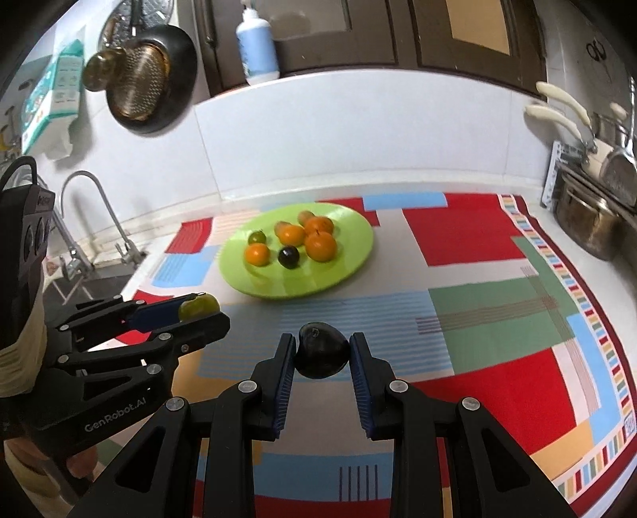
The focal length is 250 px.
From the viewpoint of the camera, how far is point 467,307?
0.777ft

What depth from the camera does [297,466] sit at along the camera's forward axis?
147 mm

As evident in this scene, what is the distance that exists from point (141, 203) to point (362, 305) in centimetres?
54.2

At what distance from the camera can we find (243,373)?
0.712 ft

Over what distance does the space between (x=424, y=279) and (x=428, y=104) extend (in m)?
0.298

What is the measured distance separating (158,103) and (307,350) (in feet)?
1.489

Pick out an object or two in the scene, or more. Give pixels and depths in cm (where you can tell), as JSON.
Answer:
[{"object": "dark fruit", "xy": [321, 355], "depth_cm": 10.9}, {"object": "tap", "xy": [107, 205]}, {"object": "dark pan", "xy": [146, 75]}]

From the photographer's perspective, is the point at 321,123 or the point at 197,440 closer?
the point at 197,440

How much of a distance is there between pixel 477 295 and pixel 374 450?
203 mm

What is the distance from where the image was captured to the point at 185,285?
0.330m

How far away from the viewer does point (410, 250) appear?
1.053 feet

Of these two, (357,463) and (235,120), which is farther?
(235,120)

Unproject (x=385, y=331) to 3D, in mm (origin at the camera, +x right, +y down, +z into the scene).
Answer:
(63, 57, 234)

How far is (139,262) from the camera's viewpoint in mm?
432

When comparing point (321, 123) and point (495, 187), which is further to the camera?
point (495, 187)

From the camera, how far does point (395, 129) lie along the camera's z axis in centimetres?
35.1

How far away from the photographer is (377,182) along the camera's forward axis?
1.338ft

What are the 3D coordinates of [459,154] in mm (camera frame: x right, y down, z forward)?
(257, -223, 367)
